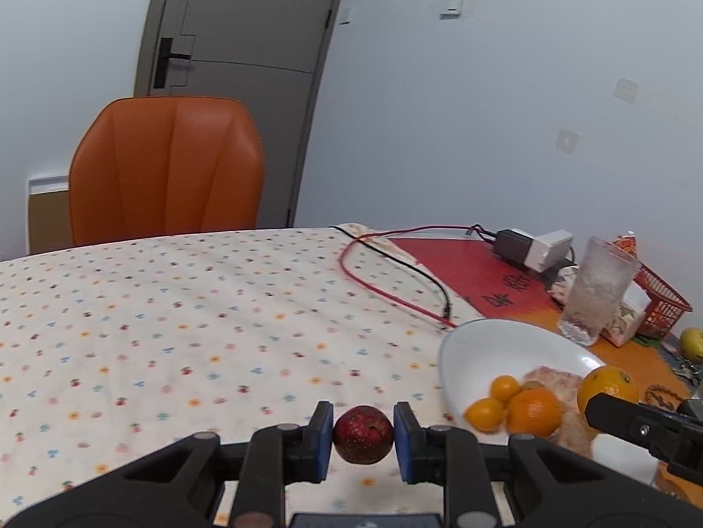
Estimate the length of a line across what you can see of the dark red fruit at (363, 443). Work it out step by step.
Real size: about 2.3 cm
Opposite edges: (363, 405), (363, 465)
Size in pixels = 465 - 405 = 60 px
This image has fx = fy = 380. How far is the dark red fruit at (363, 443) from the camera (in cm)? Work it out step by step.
Depth = focal length * real size / size in pixels = 380 * 2.3 / 60 = 14.6 cm
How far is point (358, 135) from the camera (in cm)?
144.6
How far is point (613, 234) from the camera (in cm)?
69.8
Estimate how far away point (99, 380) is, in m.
0.226
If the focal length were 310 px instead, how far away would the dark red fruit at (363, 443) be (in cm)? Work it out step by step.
Depth = focal length * real size / size in pixels = 310 * 2.3 / 60 = 11.9 cm
